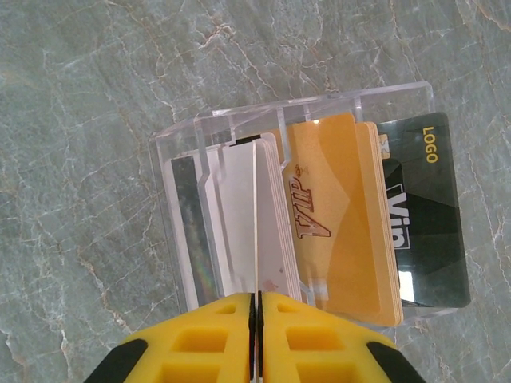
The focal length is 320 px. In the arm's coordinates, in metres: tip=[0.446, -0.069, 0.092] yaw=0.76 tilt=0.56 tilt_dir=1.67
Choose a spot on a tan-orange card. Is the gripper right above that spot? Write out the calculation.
Tan-orange card: at (342, 232)
Going straight down, the gripper lands at: (215, 266)
Offset right in the image: about 0.049 m
Offset up in the image: about 0.015 m
Image right, in the arm's axes = (cos(yaw), sin(yaw)) = (cos(0.76), sin(0.76)) = (0.725, 0.689)
Image up, in the arm's axes = (-sin(yaw), cos(yaw)) = (-0.689, 0.725)
Move = offset right * image right + offset up * image up = 0.049 * (0.725, 0.689) + 0.015 * (-0.689, 0.725) = (0.025, 0.045) m
New position = tip + move = (0.446, -0.069) + (0.025, 0.045) = (0.471, -0.024) m
Distance to move = sqrt(0.025^2 + 0.045^2) = 0.051 m
Lined up (within 0.02 m)? 0.051 >= 0.02, so no
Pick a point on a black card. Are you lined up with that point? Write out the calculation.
Black card: at (427, 232)
Going straight down, the gripper lands at: (215, 266)
Offset right in the image: about 0.086 m
Offset up in the image: about 0.015 m
Image right, in the arm's axes = (cos(yaw), sin(yaw)) = (cos(0.76), sin(0.76)) = (0.725, 0.689)
Image up, in the arm's axes = (-sin(yaw), cos(yaw)) = (-0.689, 0.725)
Move = offset right * image right + offset up * image up = 0.086 * (0.725, 0.689) + 0.015 * (-0.689, 0.725) = (0.052, 0.070) m
New position = tip + move = (0.446, -0.069) + (0.052, 0.070) = (0.498, 0.001) m
Distance to move = sqrt(0.052^2 + 0.070^2) = 0.087 m
Lined up (within 0.02 m)? 0.087 >= 0.02, so no
